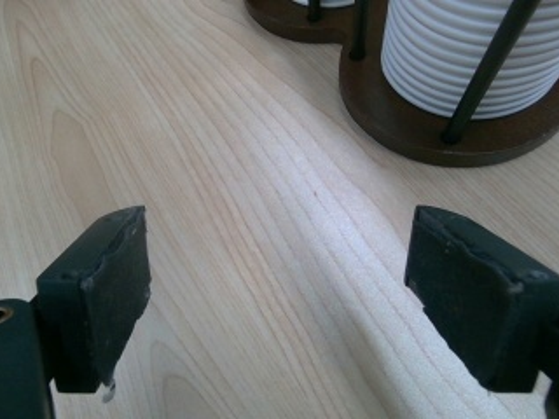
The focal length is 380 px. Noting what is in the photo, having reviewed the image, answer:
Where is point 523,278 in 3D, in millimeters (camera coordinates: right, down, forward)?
(41, 12, 67)

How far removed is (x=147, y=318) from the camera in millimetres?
162

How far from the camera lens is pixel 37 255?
0.595 feet

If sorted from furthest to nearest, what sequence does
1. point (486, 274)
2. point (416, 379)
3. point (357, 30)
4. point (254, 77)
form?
point (254, 77) > point (357, 30) > point (416, 379) > point (486, 274)

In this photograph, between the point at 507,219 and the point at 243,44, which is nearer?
the point at 507,219

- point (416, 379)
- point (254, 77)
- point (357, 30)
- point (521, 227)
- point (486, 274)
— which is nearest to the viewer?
point (486, 274)

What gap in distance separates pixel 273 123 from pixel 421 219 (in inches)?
4.77

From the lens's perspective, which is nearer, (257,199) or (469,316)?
(469,316)

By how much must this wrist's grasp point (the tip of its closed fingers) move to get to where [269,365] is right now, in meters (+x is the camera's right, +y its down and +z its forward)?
(-0.003, 0.055, 0.036)

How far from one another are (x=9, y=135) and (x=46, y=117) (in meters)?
0.025

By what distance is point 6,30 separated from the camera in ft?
0.868

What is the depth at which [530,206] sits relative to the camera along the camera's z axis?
0.166m

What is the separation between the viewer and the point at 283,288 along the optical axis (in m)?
0.161

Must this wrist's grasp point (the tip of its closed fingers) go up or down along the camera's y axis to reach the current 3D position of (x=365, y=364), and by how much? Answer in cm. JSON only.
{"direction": "down", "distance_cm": 5.2}

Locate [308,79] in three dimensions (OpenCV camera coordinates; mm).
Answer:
(15, -71, 209)

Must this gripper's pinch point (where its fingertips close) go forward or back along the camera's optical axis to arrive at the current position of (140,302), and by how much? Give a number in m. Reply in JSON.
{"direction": "back", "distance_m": 0.026}

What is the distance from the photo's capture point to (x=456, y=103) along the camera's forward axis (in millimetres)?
167

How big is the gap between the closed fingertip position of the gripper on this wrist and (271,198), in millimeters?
69

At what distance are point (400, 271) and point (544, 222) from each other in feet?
0.200

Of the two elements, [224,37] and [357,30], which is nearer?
[357,30]

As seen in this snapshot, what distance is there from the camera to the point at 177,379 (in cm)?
15.0

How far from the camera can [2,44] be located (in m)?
0.258

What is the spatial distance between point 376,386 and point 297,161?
10.3 cm

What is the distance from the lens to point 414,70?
166 mm

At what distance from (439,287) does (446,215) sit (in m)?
0.017

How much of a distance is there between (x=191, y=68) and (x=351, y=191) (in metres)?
0.124

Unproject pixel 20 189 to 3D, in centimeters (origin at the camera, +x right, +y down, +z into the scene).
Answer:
(-14.5, -1.1, 20.0)
